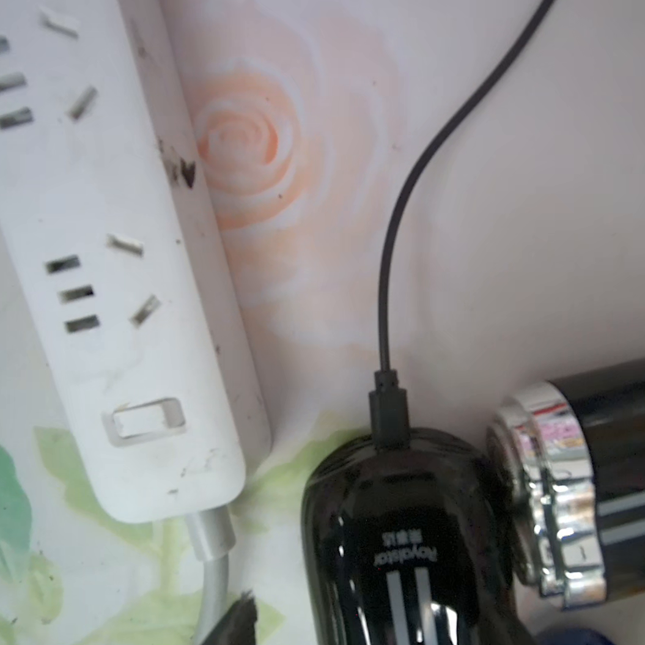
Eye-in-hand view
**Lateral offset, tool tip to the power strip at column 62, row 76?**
About 66 mm left.

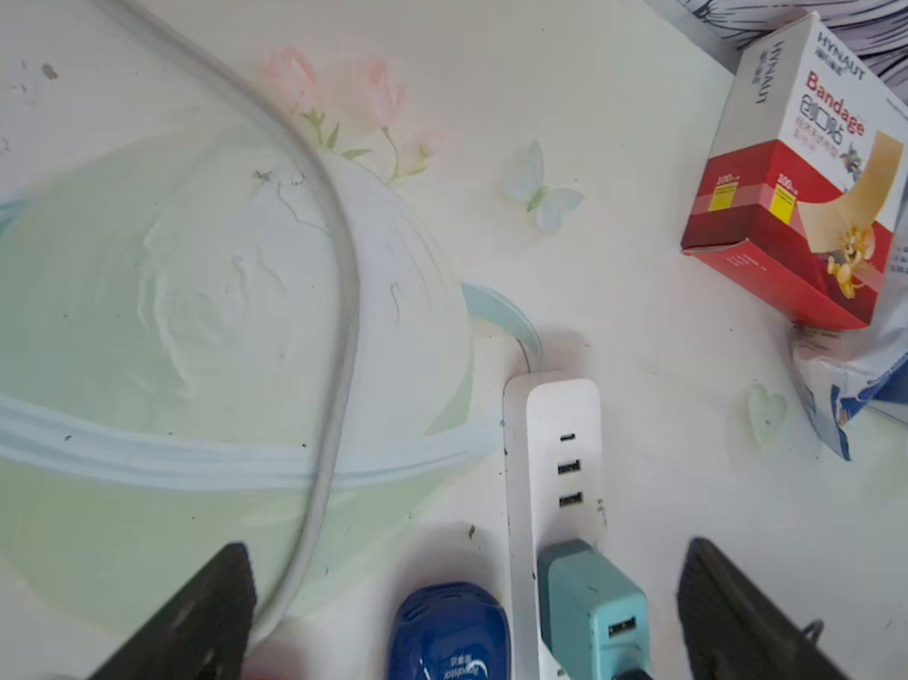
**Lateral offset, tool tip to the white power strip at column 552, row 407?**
About 37 mm right.

